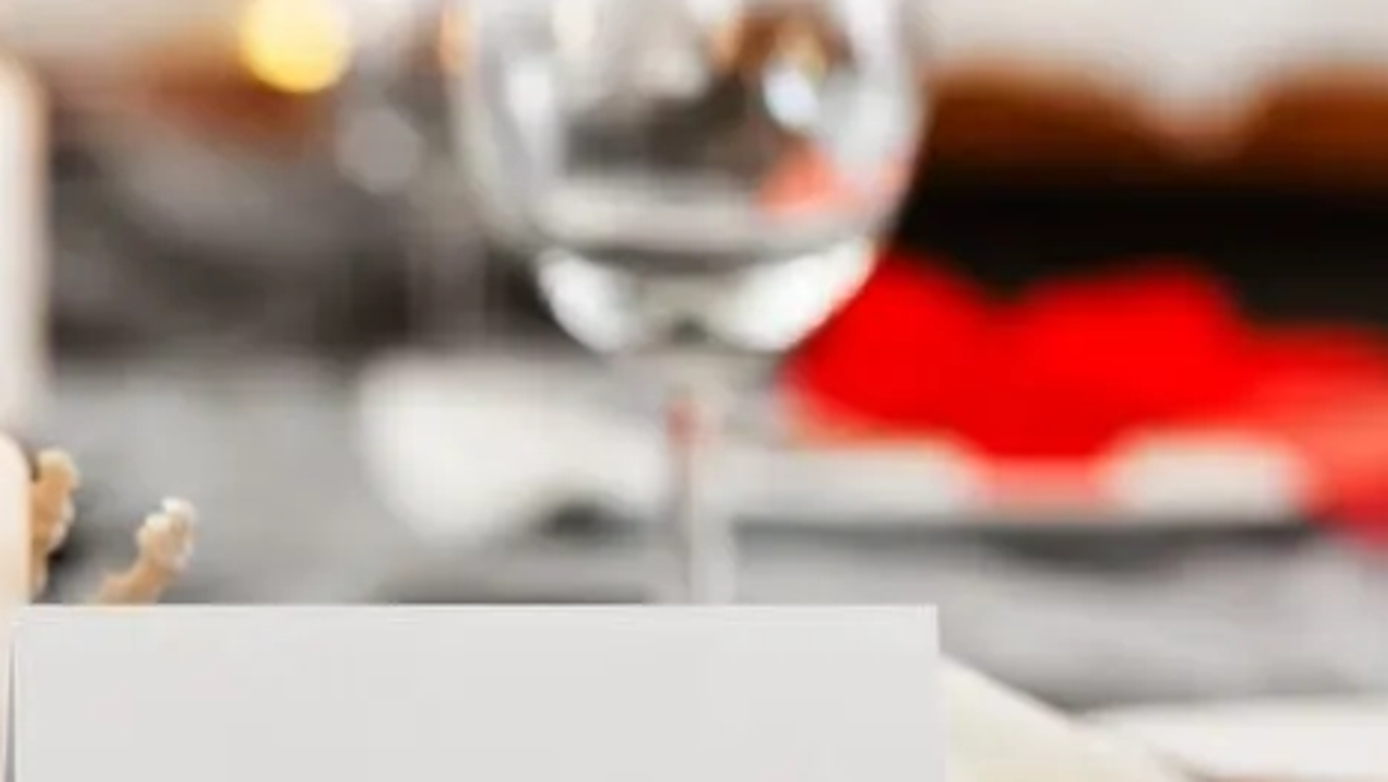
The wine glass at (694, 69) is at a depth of 3.5 ft.
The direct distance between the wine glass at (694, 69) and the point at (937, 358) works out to 1.5 ft.
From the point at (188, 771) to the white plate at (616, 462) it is 2.2 ft.
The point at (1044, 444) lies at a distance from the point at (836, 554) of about 0.4 ft.
